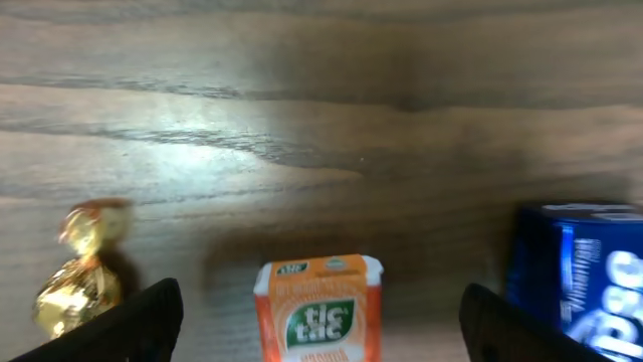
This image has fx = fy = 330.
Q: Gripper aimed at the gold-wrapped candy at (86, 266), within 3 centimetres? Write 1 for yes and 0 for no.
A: 0
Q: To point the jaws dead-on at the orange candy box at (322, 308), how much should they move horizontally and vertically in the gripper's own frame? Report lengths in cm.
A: 0.2 centimetres right, 0.2 centimetres down
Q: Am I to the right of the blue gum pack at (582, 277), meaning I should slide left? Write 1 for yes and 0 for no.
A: 0
